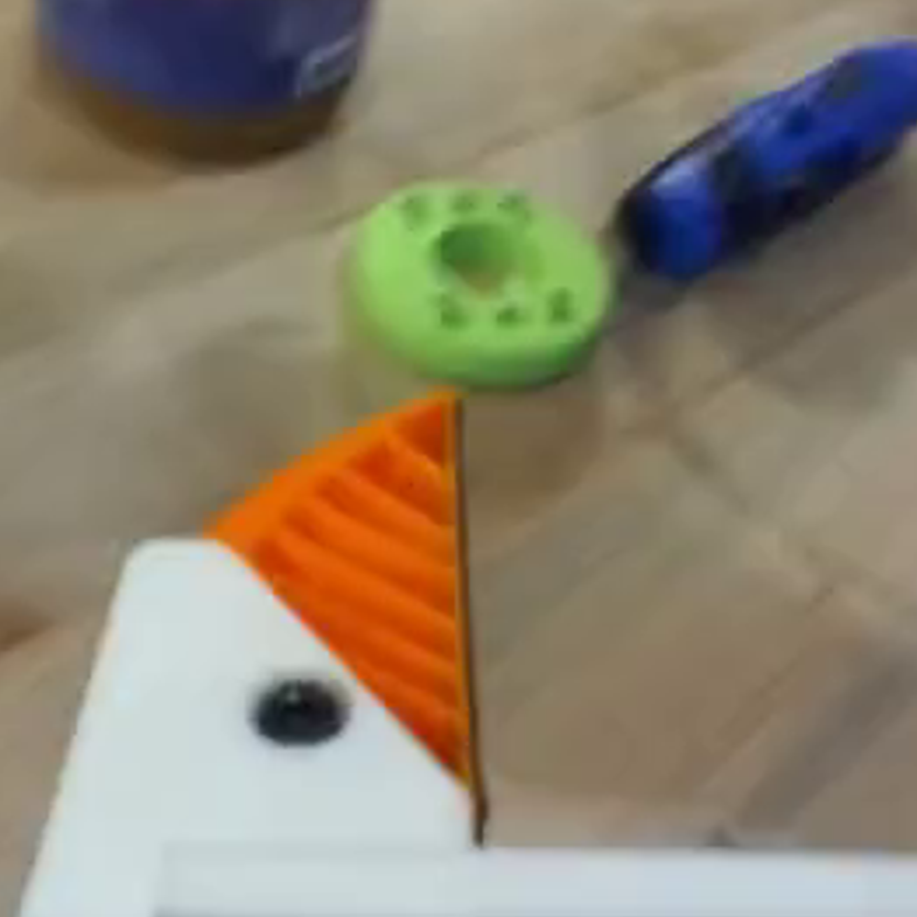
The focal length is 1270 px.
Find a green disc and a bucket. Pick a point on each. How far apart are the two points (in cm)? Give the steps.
Green disc: at (474, 274), depth ≈ 45.4 cm
Bucket: at (201, 33), depth ≈ 42.3 cm
Difference in the image plane ≈ 11.9 cm
Depth difference = 45.4 - 42.3 = 3.1 cm
Total distance = sqrt(difference in the image plane^2 + depth difference^2) = sqrt(11.9^2 + 3.1^2) = 12.3 cm
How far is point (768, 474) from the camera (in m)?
0.43
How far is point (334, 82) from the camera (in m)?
0.47
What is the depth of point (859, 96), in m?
0.51
